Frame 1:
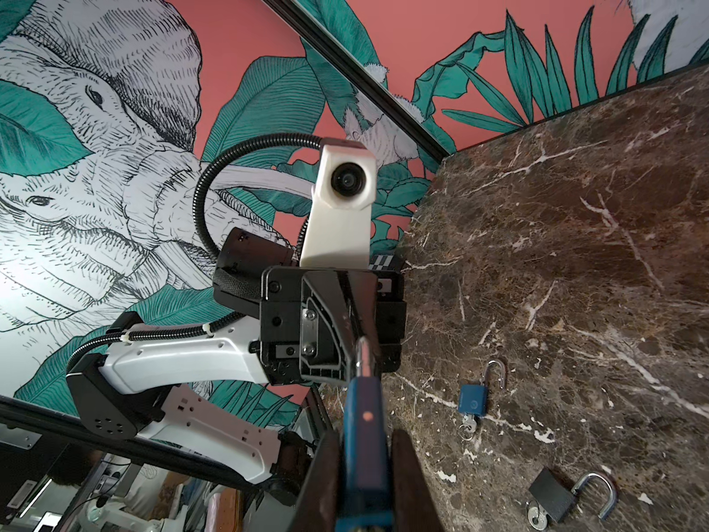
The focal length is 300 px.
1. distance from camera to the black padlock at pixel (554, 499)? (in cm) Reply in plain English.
I'd estimate 26.2 cm.
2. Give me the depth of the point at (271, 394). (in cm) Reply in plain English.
Around 81.5 cm.
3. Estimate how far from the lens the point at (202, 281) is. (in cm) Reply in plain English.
Somewhere near 72.7 cm.
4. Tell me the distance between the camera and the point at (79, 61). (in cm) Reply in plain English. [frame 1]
The depth is 61.5 cm.
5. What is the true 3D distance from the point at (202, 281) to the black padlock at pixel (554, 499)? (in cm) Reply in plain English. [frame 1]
Roughly 73.9 cm.
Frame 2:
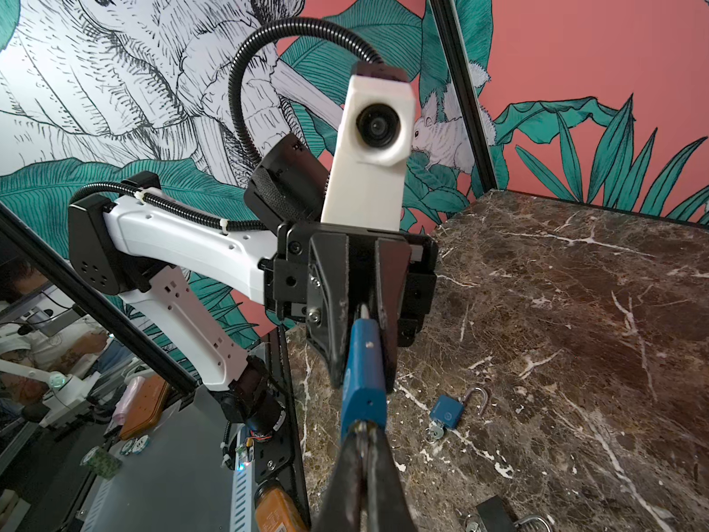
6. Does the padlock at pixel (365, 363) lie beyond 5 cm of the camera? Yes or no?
Yes.
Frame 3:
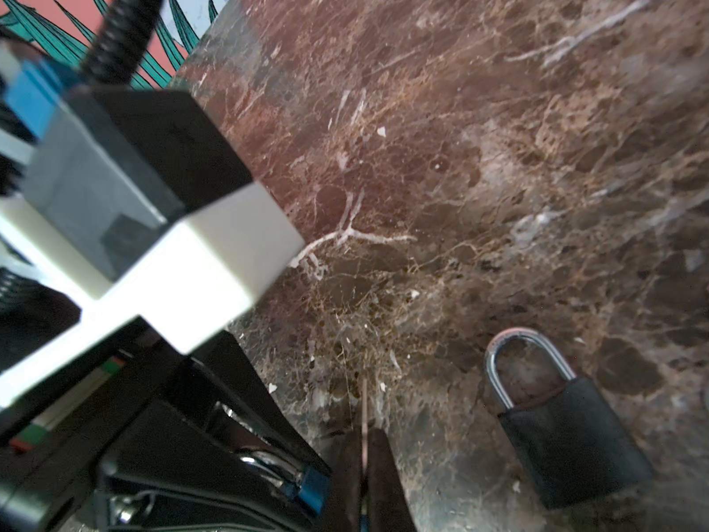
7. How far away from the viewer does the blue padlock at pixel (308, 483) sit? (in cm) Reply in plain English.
The blue padlock at pixel (308, 483) sits about 11.7 cm away.
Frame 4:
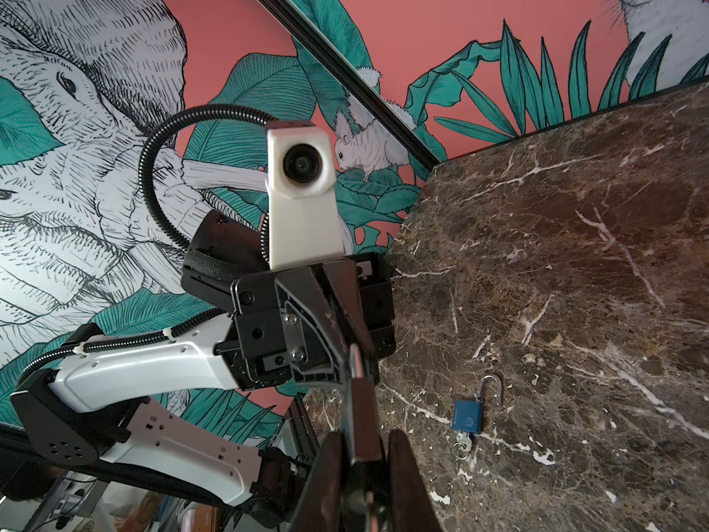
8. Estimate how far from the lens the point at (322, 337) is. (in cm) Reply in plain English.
Depth: 13.5 cm.
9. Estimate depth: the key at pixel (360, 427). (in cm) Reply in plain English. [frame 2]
It's roughly 8.7 cm from the lens.
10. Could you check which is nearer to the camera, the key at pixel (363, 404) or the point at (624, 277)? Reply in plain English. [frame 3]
Going with the point at (624, 277).
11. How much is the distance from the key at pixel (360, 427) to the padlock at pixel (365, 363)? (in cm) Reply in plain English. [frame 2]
Around 1.8 cm, point to point.
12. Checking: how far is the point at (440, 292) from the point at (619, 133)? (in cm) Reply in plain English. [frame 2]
They're about 41.0 cm apart.
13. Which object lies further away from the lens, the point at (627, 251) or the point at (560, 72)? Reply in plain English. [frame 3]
The point at (560, 72) is the farther one.
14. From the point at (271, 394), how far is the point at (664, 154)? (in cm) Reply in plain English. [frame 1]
They're about 88.0 cm apart.
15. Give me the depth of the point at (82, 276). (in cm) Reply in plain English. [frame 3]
Approximately 6.2 cm.
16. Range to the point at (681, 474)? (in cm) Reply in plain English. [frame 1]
About 21.5 cm.
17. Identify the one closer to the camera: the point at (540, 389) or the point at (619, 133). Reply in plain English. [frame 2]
the point at (540, 389)
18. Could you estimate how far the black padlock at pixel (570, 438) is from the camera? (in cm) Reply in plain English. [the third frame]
It's 8.8 cm away.
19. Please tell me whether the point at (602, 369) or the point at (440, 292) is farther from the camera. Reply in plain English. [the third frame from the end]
The point at (440, 292) is deeper.
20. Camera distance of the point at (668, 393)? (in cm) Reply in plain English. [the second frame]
That's 31.5 cm.
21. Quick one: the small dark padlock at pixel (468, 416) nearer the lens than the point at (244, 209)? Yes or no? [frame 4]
Yes.
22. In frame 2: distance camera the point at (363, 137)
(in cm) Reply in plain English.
I'd say 15.3 cm.
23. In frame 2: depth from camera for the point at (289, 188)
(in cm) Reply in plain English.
Close to 24.0 cm.
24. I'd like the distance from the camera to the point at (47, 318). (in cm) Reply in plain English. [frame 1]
The depth is 64.2 cm.
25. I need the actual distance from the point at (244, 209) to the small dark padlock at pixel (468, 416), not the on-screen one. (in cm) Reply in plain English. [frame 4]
Best guess: 61.8 cm.
